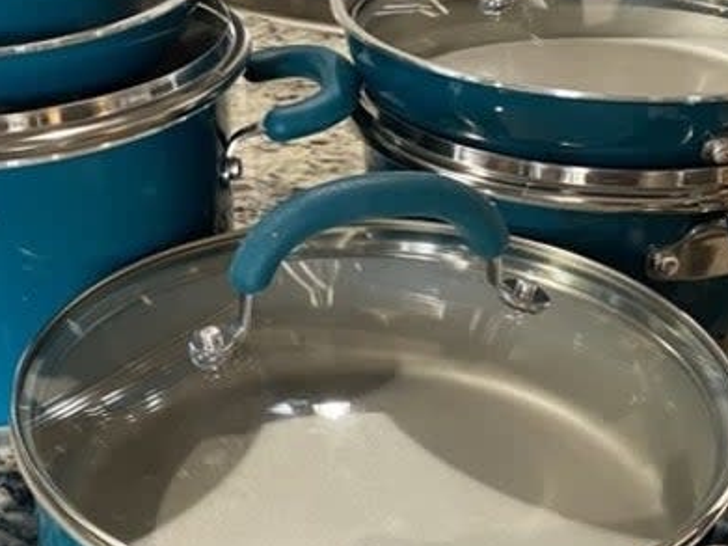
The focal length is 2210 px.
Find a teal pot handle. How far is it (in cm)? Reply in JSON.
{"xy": [365, 209], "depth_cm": 74.9}
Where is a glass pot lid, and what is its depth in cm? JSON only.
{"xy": [382, 420], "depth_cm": 77.9}
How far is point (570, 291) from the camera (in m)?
0.81
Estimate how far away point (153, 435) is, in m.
0.77
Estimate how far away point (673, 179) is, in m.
0.83
